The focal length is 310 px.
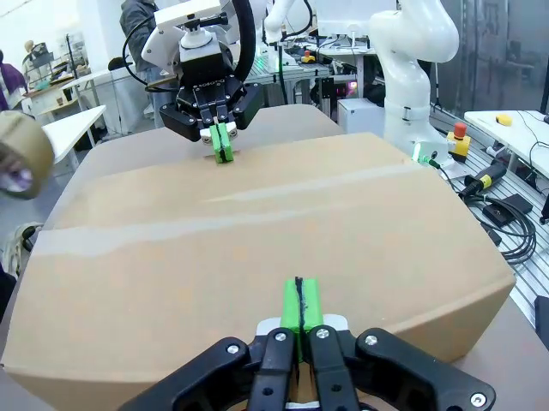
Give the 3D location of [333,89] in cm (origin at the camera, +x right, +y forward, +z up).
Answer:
(44.6, 214.1, 87.7)

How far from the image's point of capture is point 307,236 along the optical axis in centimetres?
19.0

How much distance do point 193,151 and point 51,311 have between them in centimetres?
49.0

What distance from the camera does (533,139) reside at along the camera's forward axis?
723 millimetres

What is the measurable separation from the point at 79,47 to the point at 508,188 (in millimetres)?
4624

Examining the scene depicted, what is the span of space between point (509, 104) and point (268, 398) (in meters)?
3.510

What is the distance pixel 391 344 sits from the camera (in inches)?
3.62

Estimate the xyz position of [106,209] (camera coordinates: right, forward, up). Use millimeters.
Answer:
(-140, 237, -1)

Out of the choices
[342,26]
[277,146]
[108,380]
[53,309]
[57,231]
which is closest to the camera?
[108,380]

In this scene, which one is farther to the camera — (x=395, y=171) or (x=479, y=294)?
(x=395, y=171)

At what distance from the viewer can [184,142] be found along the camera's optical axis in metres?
0.655

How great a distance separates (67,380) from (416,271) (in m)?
0.204

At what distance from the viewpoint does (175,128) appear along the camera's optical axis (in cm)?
33.4

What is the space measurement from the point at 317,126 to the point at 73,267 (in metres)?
0.576

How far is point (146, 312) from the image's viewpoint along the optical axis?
15.4 centimetres

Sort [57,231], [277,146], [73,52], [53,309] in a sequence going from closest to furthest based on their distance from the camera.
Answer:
[53,309], [57,231], [277,146], [73,52]

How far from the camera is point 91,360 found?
0.130 metres

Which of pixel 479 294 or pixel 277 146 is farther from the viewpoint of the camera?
pixel 277 146

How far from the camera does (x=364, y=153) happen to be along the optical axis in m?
0.303

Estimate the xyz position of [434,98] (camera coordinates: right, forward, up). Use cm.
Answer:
(205.4, 339.8, 140.4)

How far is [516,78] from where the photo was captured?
215.9cm

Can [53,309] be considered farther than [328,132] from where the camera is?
No

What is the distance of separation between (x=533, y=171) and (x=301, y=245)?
0.865 metres
